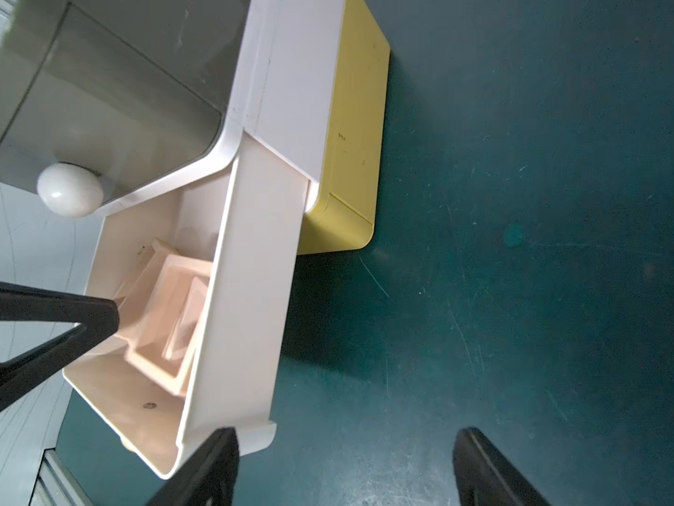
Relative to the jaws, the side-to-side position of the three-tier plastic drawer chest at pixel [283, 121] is 4 centimeters to the left.
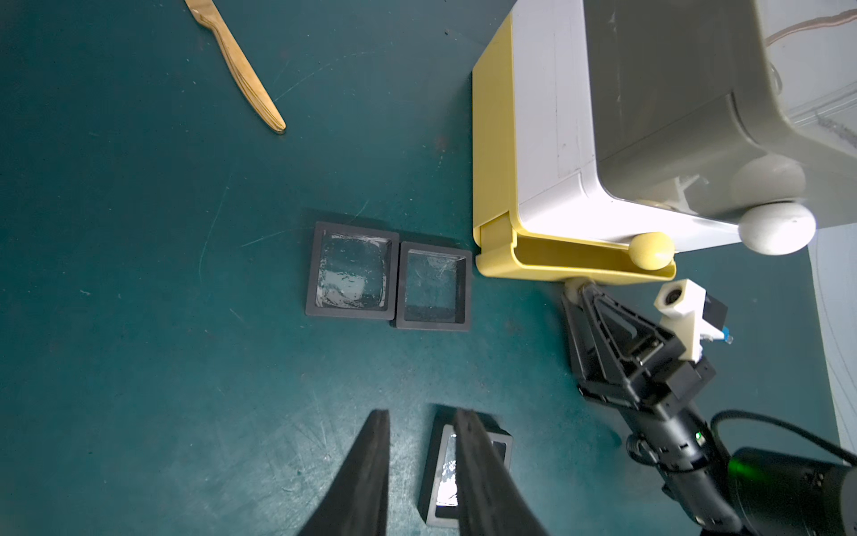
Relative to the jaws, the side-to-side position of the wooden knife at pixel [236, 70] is 15 centimeters to the left.
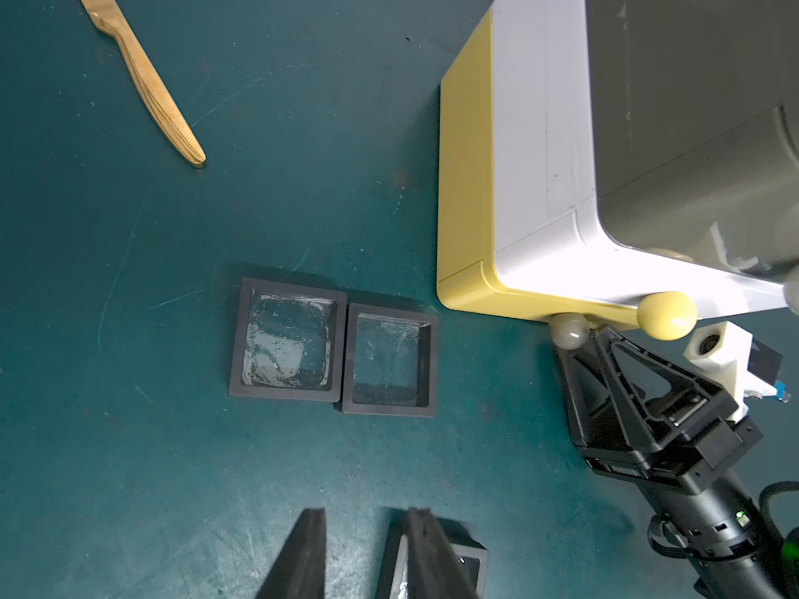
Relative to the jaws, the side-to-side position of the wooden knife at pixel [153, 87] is 14 centimeters to the left.
